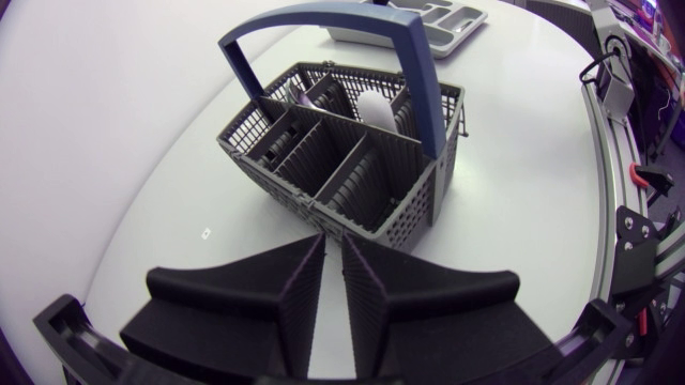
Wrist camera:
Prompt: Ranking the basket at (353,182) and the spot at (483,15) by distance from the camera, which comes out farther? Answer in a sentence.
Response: Between the basket at (353,182) and the spot at (483,15), the more distant from the lens is the spot at (483,15).

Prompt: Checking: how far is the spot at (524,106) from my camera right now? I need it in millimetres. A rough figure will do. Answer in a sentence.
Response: Judging by eye, the spot at (524,106) is 274 mm from the camera.

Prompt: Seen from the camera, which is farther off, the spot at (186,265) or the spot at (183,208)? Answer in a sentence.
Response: Depth comparison of the spot at (186,265) and the spot at (183,208): the farther is the spot at (183,208).

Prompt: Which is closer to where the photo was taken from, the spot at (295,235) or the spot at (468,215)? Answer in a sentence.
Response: Out of the spot at (295,235) and the spot at (468,215), closest to the camera is the spot at (468,215).

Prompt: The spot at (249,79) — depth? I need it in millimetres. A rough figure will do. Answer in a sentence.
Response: The distance between the lens and the spot at (249,79) is 250 mm.

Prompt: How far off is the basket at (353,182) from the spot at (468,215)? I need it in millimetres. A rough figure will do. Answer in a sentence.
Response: The distance separating the spot at (468,215) and the basket at (353,182) is roughly 139 mm.

